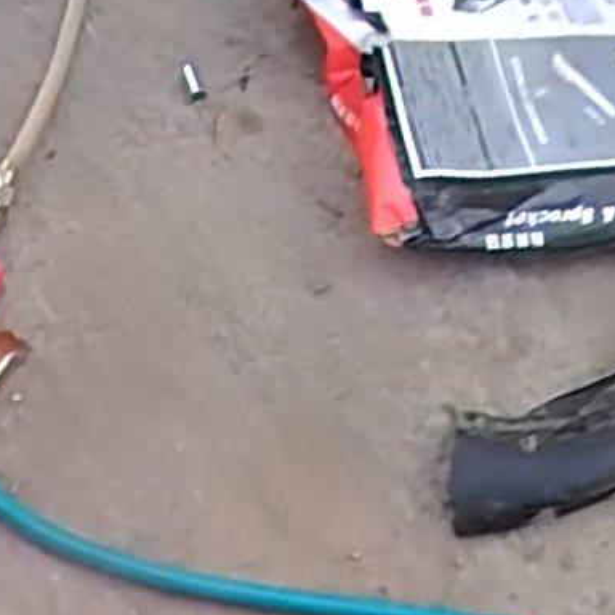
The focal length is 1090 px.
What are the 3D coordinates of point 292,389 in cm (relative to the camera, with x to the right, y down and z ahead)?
(-0.8, 4.4, 58.8)

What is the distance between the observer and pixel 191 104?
0.671 m

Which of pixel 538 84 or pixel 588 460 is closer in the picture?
pixel 588 460

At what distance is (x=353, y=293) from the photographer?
0.615 m

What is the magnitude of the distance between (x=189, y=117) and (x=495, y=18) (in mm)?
200

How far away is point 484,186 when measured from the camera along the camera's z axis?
60.7 cm

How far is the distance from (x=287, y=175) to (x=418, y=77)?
0.097m

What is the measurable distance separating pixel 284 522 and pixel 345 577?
0.133 feet

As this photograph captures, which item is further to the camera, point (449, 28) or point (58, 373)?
point (449, 28)

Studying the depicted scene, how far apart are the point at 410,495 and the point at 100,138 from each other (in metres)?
0.283

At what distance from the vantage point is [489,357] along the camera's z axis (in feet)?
1.965

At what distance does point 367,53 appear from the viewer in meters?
0.649

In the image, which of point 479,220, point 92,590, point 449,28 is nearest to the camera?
point 92,590

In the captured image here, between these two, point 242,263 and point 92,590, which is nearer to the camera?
point 92,590

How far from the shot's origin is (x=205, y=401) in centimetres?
58.2

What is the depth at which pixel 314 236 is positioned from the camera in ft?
2.070

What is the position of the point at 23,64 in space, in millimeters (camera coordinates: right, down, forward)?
(-174, -149, 672)

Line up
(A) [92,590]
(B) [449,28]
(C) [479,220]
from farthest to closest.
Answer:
(B) [449,28]
(C) [479,220]
(A) [92,590]

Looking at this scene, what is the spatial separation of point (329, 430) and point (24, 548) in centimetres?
16.2

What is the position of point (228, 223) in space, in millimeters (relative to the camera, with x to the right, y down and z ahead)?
(-46, -49, 634)

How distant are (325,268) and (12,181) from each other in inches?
7.28

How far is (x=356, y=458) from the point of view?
1.869 feet

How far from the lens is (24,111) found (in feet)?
2.152
